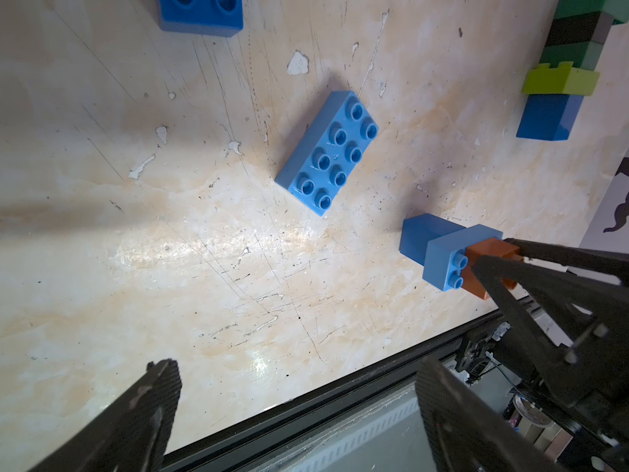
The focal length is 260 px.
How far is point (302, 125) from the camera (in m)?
0.159
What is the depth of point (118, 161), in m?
0.123
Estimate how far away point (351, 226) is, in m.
0.209
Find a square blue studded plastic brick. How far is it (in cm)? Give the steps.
Location: (329, 151)
Edge pixels: (305, 133), (355, 166)
Size in pixels = √((355 - 305)² + (166 - 133)²) = 60 px
Physical size ≈ 3.5 cm
Distance = focal length × physical size / size in pixels = 260 × 3.5 / 60 = 15.2 cm
